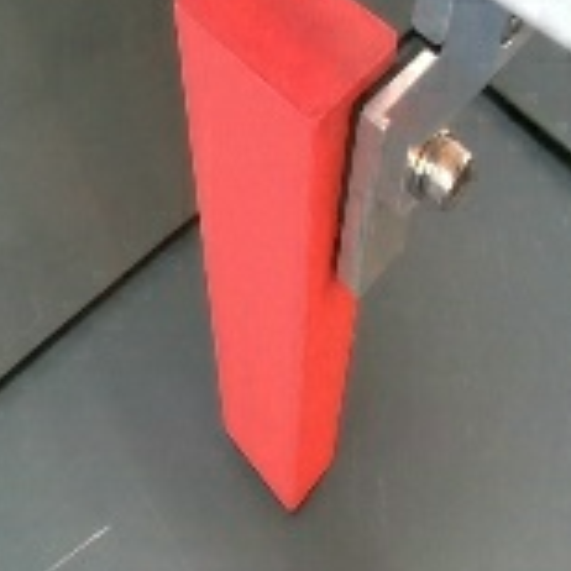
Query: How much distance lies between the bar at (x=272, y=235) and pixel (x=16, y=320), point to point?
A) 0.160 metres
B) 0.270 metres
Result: A
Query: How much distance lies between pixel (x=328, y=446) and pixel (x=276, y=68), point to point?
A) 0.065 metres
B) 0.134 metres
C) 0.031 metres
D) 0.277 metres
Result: B
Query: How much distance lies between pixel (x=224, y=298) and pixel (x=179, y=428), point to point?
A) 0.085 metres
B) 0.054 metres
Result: A
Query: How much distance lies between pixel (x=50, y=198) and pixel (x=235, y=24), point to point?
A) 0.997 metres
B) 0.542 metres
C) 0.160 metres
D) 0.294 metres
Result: C
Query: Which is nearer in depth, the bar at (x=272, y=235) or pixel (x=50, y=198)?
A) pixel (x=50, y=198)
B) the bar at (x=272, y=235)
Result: B
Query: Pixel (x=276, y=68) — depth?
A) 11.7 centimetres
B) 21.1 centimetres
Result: A
